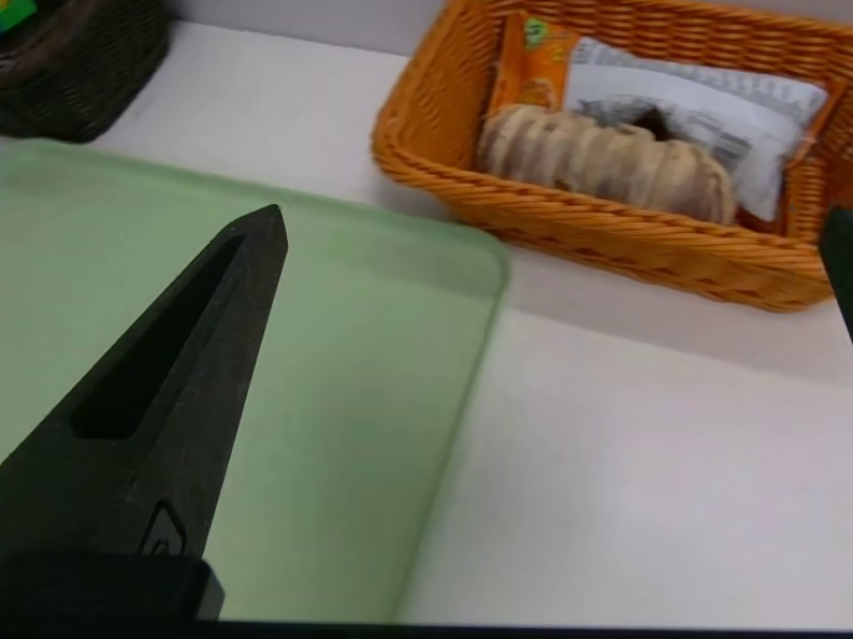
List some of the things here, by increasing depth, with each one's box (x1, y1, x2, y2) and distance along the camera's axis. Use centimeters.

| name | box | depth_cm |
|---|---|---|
| beige striped plush toy | [477, 105, 737, 223] | 38.7 |
| orange and white snack bag | [486, 12, 841, 222] | 40.3 |

